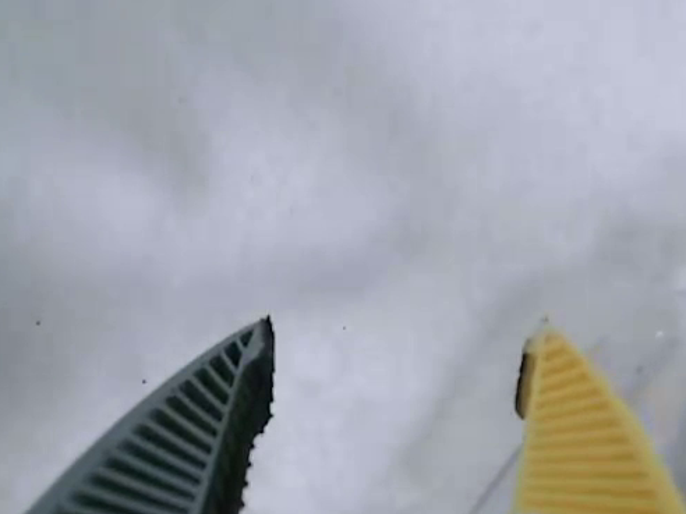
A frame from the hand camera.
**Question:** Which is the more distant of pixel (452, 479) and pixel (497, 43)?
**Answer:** Probably pixel (452, 479).

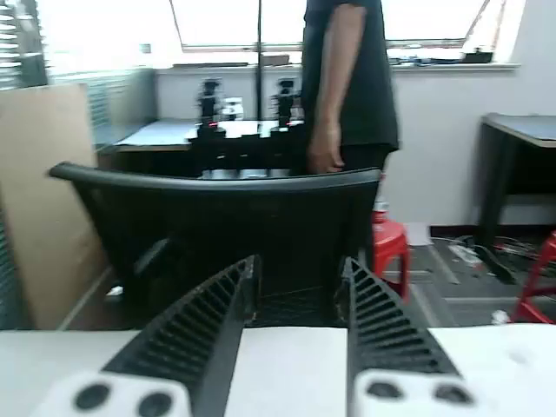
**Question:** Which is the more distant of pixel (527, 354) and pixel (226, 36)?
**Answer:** Probably pixel (226, 36).

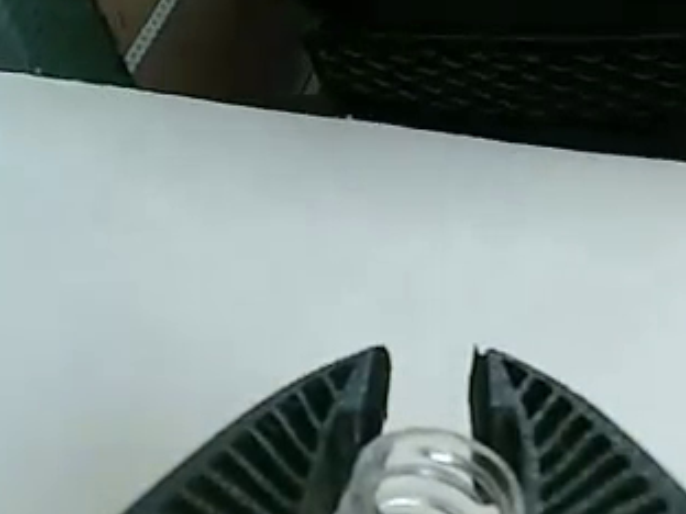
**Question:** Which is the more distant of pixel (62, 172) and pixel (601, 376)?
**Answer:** Probably pixel (62, 172).

